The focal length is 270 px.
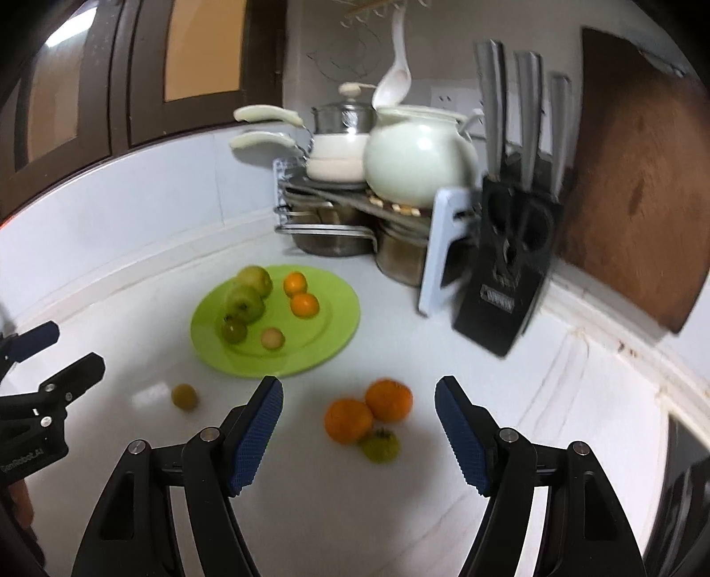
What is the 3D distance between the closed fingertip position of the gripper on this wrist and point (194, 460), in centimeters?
8.6

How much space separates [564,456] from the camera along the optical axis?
0.060m

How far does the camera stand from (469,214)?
31.4 centimetres

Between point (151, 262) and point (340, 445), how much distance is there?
0.486 m

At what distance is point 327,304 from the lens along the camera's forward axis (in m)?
0.362

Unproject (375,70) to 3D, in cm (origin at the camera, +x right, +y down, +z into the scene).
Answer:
(3.1, -44.6, 37.9)

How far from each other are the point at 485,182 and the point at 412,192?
0.322 feet

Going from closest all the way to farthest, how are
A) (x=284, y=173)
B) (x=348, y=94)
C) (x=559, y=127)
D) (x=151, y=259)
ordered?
(x=559, y=127)
(x=348, y=94)
(x=151, y=259)
(x=284, y=173)

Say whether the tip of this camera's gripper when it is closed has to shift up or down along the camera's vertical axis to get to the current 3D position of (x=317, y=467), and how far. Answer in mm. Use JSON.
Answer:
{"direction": "down", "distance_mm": 97}

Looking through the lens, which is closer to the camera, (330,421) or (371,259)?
(330,421)

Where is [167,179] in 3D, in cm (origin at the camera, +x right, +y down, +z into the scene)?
(-36.0, -23.5, 37.9)

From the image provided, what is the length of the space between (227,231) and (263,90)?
343mm

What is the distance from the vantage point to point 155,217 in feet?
1.307

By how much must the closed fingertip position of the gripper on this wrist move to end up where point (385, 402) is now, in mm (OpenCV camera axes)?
(21, 44, 87)

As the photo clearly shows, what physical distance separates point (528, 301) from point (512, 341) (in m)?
0.053

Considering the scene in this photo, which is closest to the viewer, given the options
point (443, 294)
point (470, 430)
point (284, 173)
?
point (470, 430)

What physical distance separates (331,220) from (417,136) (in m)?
0.217

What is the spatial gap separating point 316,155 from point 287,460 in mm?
441

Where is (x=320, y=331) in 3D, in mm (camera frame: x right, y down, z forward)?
(-46, 32, 320)

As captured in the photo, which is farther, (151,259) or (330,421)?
(151,259)

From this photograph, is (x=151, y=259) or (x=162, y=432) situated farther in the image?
(x=151, y=259)

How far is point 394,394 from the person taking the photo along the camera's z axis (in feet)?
0.719

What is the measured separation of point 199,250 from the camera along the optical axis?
1.582 ft

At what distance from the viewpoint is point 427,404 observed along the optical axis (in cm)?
25.0

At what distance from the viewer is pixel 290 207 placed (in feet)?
1.553

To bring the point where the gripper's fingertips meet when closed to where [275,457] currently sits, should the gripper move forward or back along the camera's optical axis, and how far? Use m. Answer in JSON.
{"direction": "forward", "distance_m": 0.069}

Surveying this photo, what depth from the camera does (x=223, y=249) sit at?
518 mm
